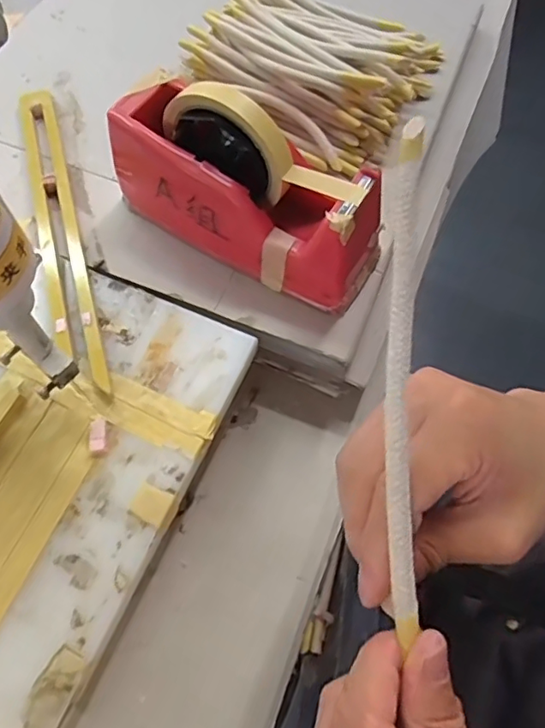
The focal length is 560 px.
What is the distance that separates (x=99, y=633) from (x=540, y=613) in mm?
333

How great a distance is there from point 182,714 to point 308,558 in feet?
0.38

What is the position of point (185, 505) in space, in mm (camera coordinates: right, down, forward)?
(-63, 99, 424)

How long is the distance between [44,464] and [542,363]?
1.28 m

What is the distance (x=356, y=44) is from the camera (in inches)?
17.63

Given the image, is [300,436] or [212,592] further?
[300,436]

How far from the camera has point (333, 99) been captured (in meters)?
0.44

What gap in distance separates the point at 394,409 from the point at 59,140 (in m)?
0.40

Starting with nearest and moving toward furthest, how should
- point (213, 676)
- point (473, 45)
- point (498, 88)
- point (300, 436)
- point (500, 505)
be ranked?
point (500, 505), point (213, 676), point (300, 436), point (473, 45), point (498, 88)

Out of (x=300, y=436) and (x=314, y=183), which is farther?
(x=300, y=436)

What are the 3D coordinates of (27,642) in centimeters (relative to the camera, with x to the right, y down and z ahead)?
(-13.4, 14.9, 33.1)

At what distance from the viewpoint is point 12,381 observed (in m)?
0.39

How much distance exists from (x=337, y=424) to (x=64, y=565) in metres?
0.21

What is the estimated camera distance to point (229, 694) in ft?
1.26

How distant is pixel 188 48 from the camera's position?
46.7 centimetres

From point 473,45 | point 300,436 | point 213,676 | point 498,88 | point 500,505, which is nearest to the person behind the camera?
point 500,505

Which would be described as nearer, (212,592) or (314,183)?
(314,183)

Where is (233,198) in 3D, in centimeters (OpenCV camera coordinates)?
(-2.6, -11.0, 35.8)

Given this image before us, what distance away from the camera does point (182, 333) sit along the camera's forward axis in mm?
405

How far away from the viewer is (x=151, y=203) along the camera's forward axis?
0.41m

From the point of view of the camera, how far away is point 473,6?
61.5cm

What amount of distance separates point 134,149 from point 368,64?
0.21 meters

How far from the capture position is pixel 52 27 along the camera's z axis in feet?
1.78
